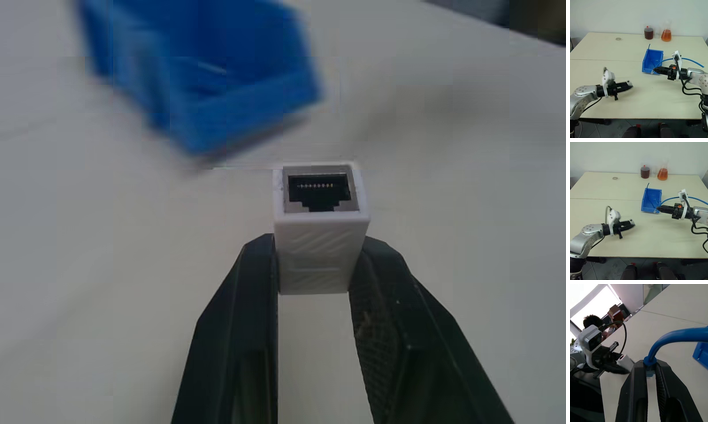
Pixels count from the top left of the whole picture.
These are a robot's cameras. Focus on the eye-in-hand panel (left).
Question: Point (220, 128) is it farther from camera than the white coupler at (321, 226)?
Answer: yep

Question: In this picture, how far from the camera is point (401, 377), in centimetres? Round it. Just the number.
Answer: 6

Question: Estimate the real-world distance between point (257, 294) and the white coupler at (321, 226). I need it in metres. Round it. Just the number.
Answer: 0.02

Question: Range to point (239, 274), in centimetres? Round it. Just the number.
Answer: 7

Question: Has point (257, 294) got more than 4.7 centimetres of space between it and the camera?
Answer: yep

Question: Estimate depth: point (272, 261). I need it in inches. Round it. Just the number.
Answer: 3

